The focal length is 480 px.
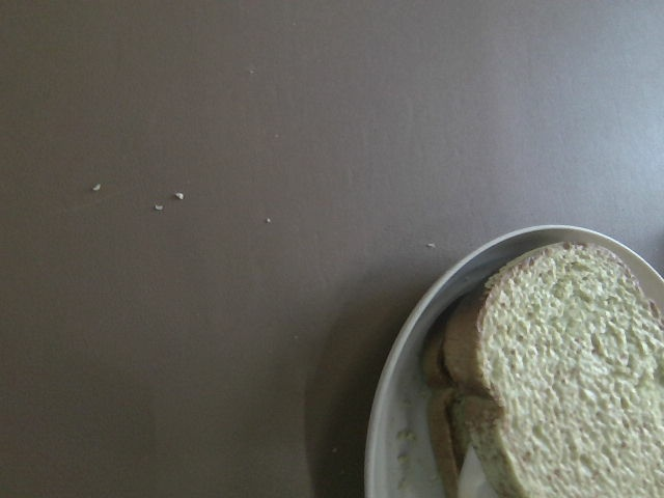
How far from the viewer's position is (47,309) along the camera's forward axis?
16.4cm

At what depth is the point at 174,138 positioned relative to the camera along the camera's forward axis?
0.610ft

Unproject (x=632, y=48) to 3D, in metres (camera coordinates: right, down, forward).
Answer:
(0.184, -0.125, 0.295)

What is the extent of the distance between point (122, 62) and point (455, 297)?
163mm

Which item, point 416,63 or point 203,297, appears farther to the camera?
point 416,63

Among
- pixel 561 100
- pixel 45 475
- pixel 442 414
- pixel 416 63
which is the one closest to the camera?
pixel 45 475

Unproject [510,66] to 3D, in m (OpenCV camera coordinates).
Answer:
(0.094, -0.098, 0.255)

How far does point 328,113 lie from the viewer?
0.695ft

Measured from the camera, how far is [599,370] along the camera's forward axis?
188mm

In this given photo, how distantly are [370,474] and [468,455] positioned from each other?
38 millimetres

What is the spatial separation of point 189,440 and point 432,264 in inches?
4.95

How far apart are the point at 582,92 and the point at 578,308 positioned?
0.144 meters

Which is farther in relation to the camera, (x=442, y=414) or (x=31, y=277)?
(x=442, y=414)

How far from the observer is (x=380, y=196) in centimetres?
21.7

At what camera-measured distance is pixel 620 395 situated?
18.8 centimetres

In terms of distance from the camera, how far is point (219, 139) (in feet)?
0.632

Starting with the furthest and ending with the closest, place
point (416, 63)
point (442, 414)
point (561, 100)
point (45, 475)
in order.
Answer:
1. point (561, 100)
2. point (416, 63)
3. point (442, 414)
4. point (45, 475)

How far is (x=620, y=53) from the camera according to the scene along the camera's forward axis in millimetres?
290

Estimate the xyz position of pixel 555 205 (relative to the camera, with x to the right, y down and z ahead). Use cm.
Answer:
(11.8, -2.4, 25.5)

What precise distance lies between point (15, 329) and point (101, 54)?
0.339 ft

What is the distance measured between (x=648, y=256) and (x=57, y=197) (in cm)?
30.0

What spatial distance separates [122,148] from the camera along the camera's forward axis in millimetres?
179

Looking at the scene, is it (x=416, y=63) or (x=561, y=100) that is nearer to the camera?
(x=416, y=63)
